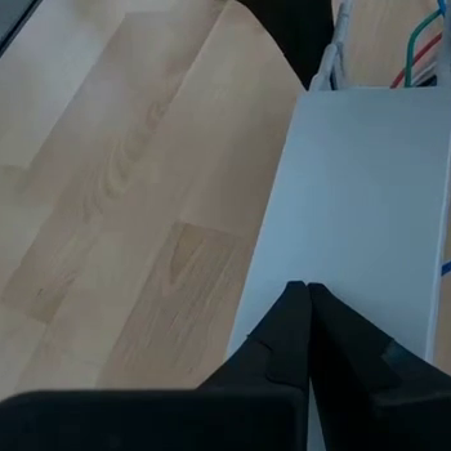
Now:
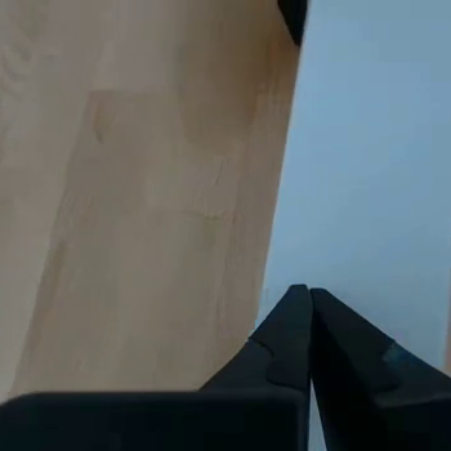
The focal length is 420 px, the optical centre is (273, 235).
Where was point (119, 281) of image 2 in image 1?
[161, 375]
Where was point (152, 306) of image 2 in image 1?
hidden
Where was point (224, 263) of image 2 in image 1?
hidden
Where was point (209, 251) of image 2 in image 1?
hidden
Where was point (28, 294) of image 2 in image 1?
[69, 365]
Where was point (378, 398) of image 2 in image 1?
on the gripper
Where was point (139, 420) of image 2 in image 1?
on the gripper
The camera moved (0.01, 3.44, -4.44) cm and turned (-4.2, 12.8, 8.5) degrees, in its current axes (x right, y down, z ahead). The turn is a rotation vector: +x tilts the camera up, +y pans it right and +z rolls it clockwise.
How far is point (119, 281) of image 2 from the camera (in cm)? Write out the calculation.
In image 1: (161, 375)
Lens distortion: small
Corrected for the turn = (161, 375) rotated by (4.2, -12.8, -8.5) degrees = (79, 375)
Shift in y = 375 - 281 = 94 px
Pixels from centre = 375 - 235 = 140 px
Depth = (focal length * move down - pixels from centre * move ahead) / shift = (420 * 3.44 - 140 * (-4.44)) / 94 = (1444.8 - (-621.6)) / 94 = 2066.4 / 94 = 22.0 cm
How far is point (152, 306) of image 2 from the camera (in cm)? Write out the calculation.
In image 1: hidden, so can't triangulate
Depth ~ 21.2 cm
